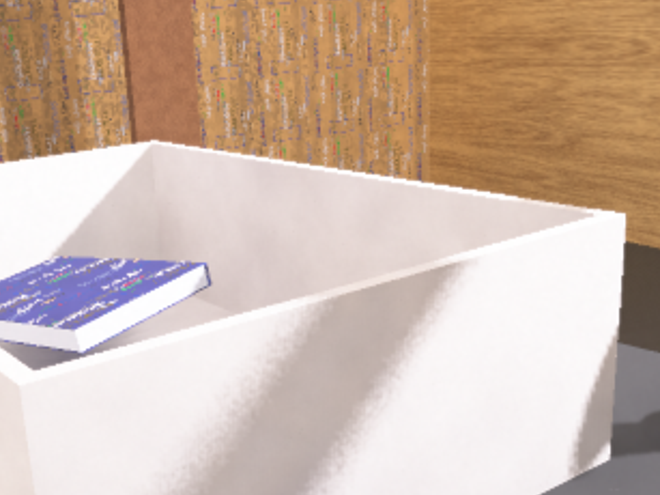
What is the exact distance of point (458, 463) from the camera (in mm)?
540

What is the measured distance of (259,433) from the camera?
43.9 centimetres

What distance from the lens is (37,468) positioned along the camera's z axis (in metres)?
0.365

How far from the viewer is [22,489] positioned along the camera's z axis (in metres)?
0.379

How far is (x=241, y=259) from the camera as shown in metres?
0.935

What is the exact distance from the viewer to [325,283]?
0.834 m

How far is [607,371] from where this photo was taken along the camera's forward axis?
62.0 centimetres

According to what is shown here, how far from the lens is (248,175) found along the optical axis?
0.897 metres

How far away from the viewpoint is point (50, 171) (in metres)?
0.963
